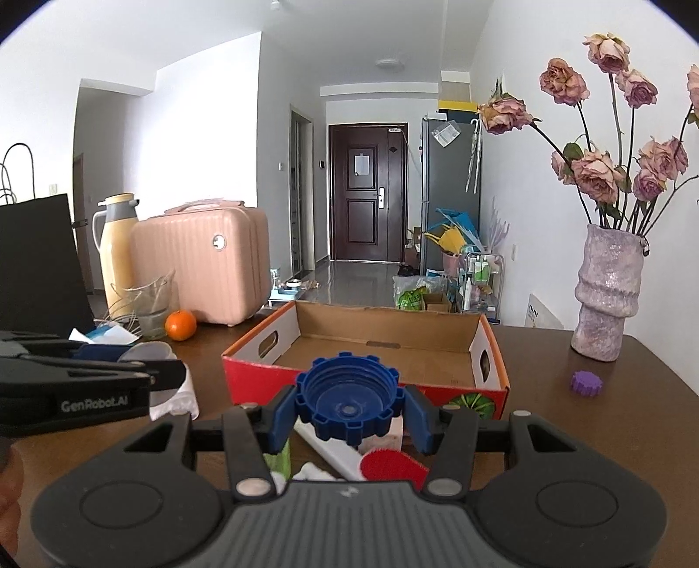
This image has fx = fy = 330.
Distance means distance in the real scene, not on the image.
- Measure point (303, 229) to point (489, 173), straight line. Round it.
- around 2.5 m
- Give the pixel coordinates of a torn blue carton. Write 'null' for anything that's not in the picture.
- null
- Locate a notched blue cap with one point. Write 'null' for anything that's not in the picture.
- (348, 402)
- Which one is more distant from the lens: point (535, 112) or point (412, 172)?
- point (412, 172)
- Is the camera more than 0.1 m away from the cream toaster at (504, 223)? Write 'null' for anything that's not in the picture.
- null
